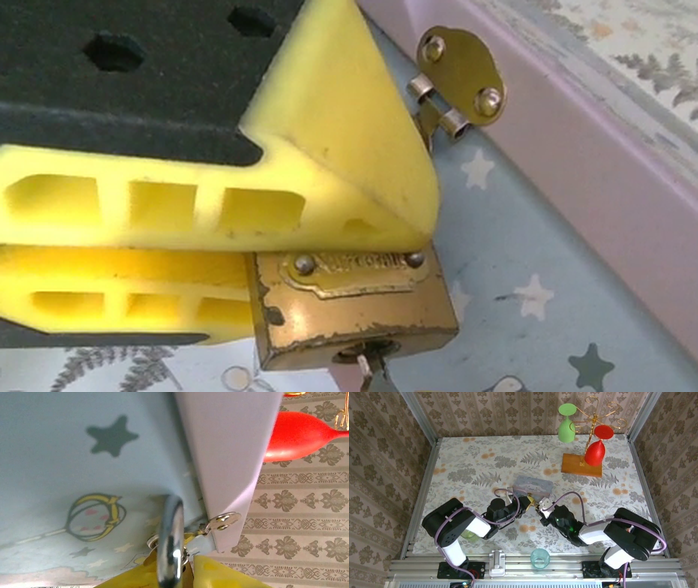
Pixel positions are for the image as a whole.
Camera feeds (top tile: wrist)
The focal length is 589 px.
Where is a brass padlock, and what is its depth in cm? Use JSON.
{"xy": [354, 305], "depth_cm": 8.5}
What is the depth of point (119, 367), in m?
0.174
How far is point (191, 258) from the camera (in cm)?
8.8
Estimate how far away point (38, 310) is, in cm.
8.5
